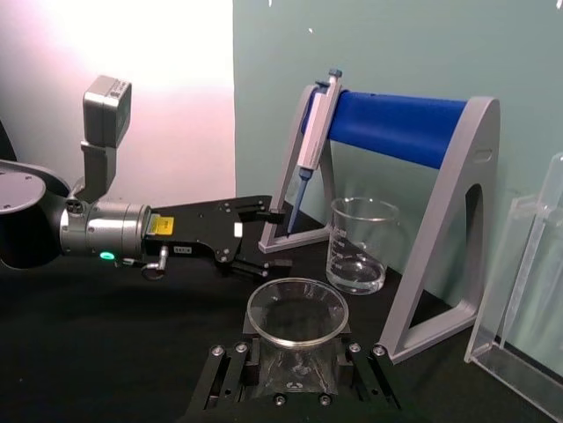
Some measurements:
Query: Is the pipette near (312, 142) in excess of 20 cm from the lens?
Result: yes
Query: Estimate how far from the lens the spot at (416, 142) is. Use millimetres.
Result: 369 mm
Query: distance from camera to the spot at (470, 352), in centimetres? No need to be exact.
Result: 37 cm
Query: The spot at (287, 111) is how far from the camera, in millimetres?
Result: 797 mm
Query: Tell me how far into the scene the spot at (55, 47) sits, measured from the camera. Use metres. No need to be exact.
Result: 0.82 m
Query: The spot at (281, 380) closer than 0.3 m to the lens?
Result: yes
